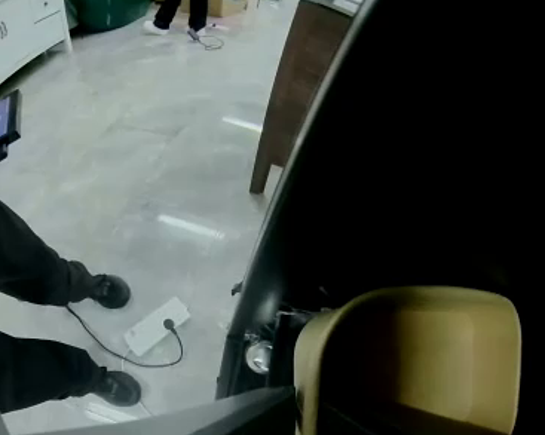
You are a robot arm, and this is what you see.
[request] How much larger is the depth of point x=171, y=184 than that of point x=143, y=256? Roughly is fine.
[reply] 186 millimetres
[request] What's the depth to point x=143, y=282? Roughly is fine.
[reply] 764 millimetres
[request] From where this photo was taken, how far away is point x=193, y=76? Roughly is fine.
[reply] 1498 millimetres
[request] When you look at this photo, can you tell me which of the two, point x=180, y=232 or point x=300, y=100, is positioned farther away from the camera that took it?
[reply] point x=180, y=232
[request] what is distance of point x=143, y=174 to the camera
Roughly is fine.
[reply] 1004 millimetres
